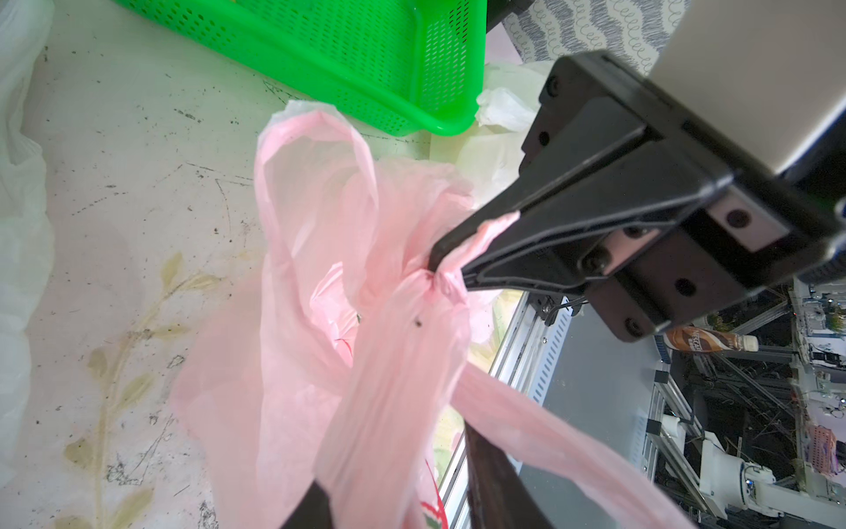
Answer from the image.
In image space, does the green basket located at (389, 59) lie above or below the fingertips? In the photo, the green basket located at (389, 59) is above the fingertips.
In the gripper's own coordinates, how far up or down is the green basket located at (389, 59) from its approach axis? The gripper should go 12.8 centimeters up.
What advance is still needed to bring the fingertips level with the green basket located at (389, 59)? About 39.3 centimeters along the axis.
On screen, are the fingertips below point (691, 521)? No.
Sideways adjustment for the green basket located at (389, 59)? Probably 3.5 centimeters to the left.
